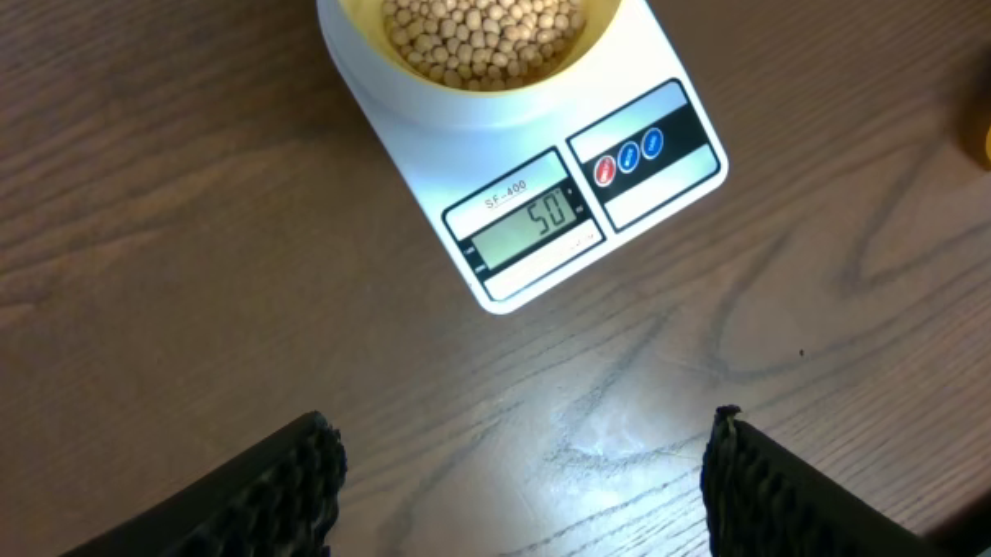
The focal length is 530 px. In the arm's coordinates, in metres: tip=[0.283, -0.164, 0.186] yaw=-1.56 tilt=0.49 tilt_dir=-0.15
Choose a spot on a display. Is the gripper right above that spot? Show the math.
Display: pixel (544, 215)
Where the gripper would land: (495, 334)
Gap right in the image ≈ 0.024 m
Gap up in the image ≈ 0.063 m
Image right, in the arm's axes = (cos(yaw), sin(yaw)) = (cos(-1.56), sin(-1.56)) = (0.011, -1.000)
Image up, in the arm's axes = (-sin(yaw), cos(yaw)) = (1.000, 0.011)
Move = gap right × image right + gap up × image up = 0.024 × (0.011, -1.000) + 0.063 × (1.000, 0.011) = (0.063, -0.023) m
Goal = tip + move = (0.283, -0.164) + (0.063, -0.023) = (0.346, -0.187) m
Length of the move = √(0.063² + (-0.023)²) = 0.067 m
Lined up (within 0.02 m)? 0.067 ≥ 0.02, so no
